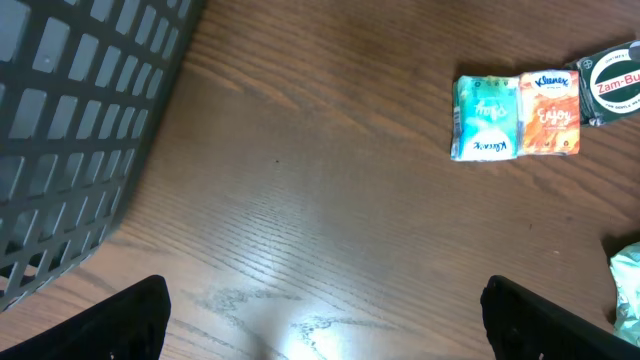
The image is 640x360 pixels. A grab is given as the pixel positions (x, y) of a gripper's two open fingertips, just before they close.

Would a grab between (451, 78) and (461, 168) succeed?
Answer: No

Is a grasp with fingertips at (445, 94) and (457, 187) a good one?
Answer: No

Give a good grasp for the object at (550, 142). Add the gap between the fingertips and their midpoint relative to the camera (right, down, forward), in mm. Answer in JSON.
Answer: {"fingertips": [[505, 69], [505, 165]], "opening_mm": 90, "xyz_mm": [173, -60, 306]}

